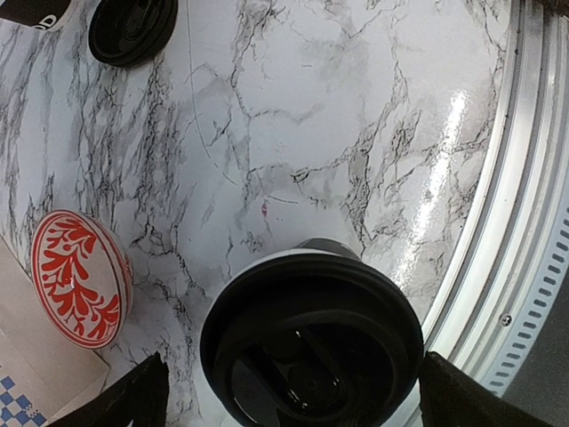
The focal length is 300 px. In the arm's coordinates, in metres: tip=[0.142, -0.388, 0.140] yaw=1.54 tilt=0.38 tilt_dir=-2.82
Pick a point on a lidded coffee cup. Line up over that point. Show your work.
Lidded coffee cup: pixel (312, 347)
Spot straight below the gripper: (294, 371)
Gap right in the picture ≈ 0.007 m
Gap up in the picture ≈ 0.011 m
Picture right, in the arm's axes = (cos(yaw), sin(yaw)) = (cos(1.54), sin(1.54)) = (0.031, 1.000)
Picture up, in the arm's axes = (-sin(yaw), cos(yaw)) = (-1.000, 0.031)
Move = gap right * picture right + gap up * picture up = 0.007 * (0.031, 1.000) + 0.011 * (-1.000, 0.031) = (-0.011, 0.007) m
Target = tip + move = (0.142, -0.388) + (-0.011, 0.007) = (0.131, -0.381) m
Length of the move = sqrt((-0.011)^2 + 0.007^2) = 0.013 m
Lined up before moving (within 0.02 m)? 0.013 < 0.02, so yes
